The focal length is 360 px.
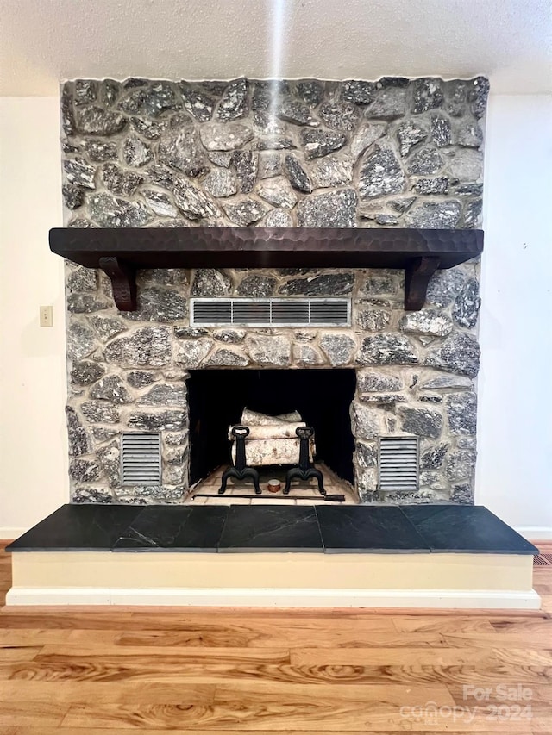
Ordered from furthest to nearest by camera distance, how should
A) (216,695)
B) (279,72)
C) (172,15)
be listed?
(279,72) > (172,15) > (216,695)

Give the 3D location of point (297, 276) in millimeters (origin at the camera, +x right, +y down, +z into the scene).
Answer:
(100, -416, 1647)

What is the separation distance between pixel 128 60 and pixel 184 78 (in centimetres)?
23

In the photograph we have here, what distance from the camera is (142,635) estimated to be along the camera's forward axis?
1235 millimetres

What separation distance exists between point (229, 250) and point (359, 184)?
695 millimetres

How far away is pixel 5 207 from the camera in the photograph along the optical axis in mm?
1725

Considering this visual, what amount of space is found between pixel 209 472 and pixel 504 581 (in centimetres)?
142

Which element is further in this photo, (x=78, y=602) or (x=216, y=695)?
(x=78, y=602)

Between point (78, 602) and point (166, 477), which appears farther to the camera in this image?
point (166, 477)

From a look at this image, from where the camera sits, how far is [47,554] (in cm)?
138

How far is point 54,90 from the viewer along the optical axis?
5.45 feet

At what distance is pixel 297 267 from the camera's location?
5.36ft

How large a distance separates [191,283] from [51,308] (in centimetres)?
72

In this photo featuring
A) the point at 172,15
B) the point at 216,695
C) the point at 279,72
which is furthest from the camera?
the point at 279,72

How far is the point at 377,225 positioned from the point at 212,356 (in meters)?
0.95

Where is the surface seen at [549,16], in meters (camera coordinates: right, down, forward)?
(1.00, -1.29, 1.33)

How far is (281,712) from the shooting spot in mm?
992

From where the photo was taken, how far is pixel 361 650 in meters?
1.18

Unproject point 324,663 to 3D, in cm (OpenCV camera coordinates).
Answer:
(15, 92, 113)

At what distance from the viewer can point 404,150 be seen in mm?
1604

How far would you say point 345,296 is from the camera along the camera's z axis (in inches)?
65.0

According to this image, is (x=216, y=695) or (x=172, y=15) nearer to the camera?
(x=216, y=695)

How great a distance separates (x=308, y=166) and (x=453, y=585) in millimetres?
1818
